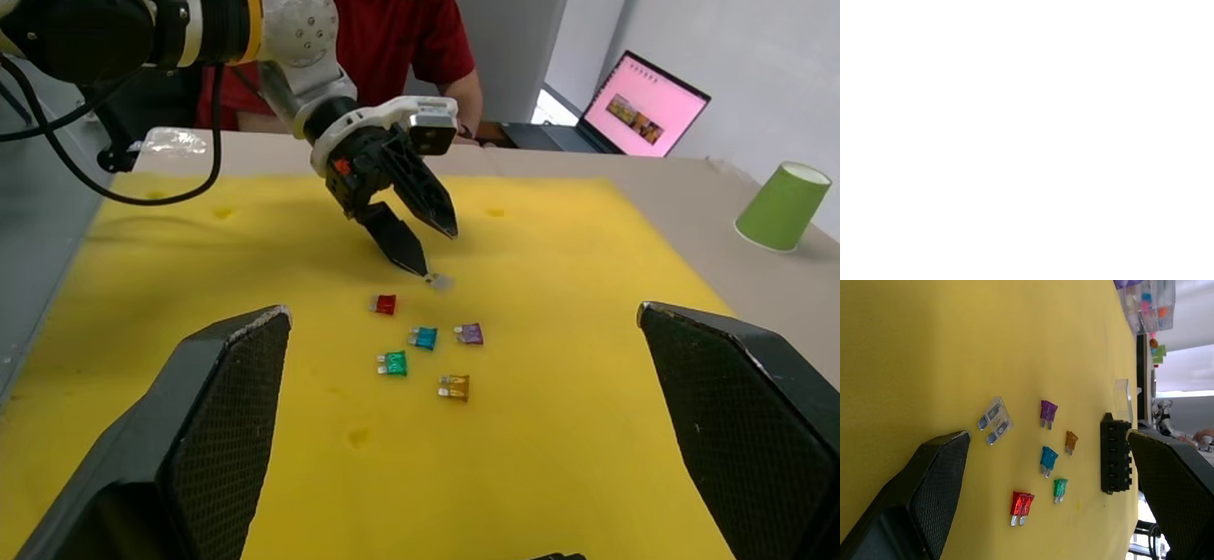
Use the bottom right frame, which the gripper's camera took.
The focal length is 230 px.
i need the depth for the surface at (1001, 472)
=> Roughly 11.5 cm from the viewpoint.
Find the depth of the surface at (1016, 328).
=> 13.0 cm.
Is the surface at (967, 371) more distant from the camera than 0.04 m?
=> Yes
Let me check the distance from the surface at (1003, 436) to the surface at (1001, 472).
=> I get 1.8 cm.
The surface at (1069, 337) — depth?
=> About 20.4 cm.
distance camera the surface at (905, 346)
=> I'd say 7.5 cm.
